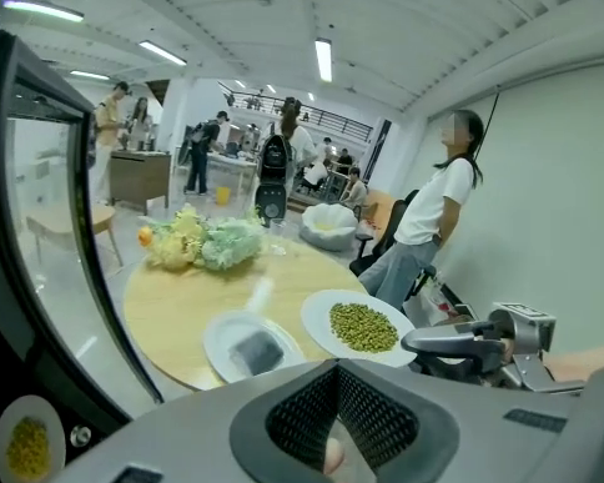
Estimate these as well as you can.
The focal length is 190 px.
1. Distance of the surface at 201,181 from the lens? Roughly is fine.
About 128 in.
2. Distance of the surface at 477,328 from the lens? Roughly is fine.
About 5 in.
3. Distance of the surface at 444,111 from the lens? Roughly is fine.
About 83 in.
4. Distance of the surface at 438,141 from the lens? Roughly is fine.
About 87 in.
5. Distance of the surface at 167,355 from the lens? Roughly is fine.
About 8 in.
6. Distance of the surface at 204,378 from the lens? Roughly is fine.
About 8 in.
